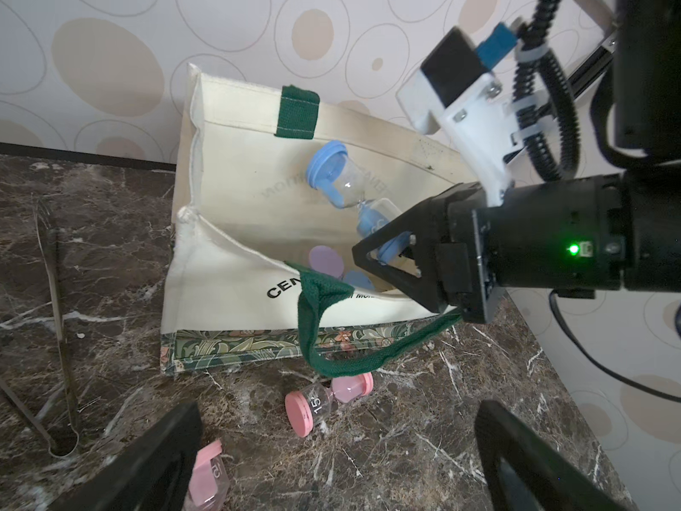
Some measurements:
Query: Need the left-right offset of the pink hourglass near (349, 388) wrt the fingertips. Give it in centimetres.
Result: Right by 1.4 cm
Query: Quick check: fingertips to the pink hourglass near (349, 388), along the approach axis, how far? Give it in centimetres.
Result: About 17.1 cm
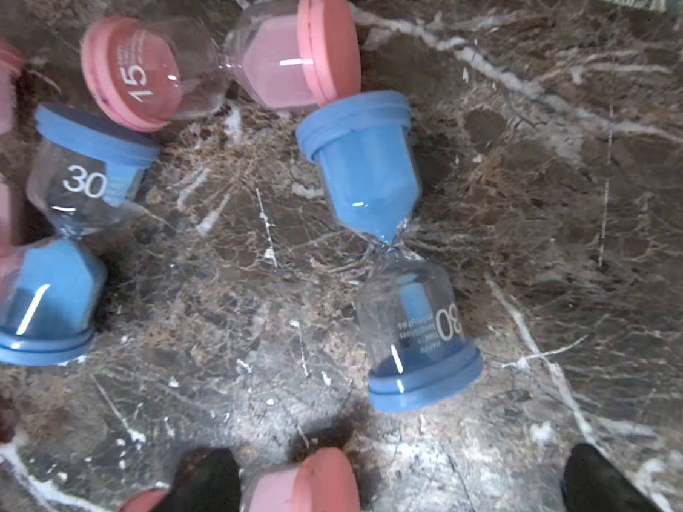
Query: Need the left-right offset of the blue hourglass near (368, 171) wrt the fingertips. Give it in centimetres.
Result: Left by 1.3 cm
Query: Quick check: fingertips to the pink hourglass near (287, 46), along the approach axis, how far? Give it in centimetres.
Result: About 9.3 cm
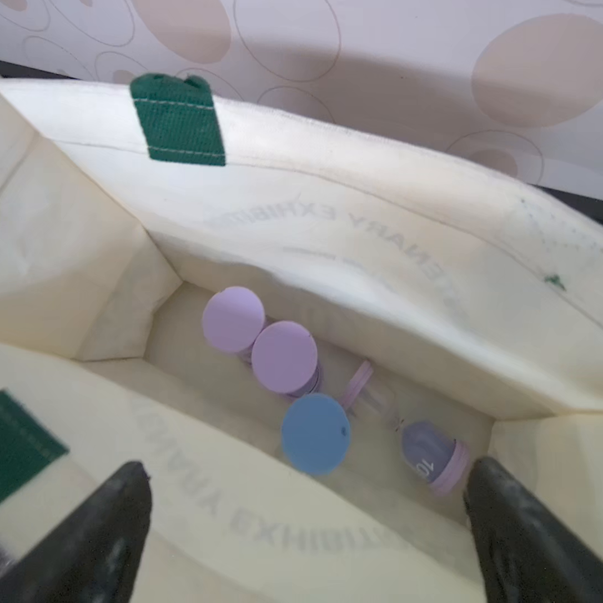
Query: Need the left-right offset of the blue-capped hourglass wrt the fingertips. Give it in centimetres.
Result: Right by 0.4 cm
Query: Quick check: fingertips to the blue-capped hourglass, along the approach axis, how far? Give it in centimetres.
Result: About 9.8 cm
